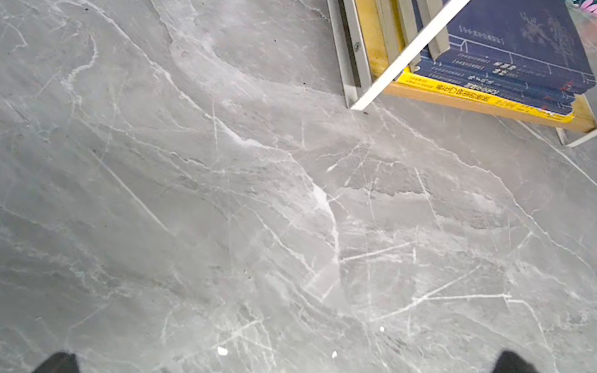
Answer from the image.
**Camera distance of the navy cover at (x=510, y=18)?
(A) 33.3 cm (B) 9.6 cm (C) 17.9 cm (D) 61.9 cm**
(A) 33.3 cm

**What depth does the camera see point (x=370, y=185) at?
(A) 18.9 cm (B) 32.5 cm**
(B) 32.5 cm

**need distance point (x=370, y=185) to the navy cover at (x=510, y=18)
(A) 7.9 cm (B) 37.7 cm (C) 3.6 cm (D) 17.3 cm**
(D) 17.3 cm

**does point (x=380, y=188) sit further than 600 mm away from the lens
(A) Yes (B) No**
(B) No

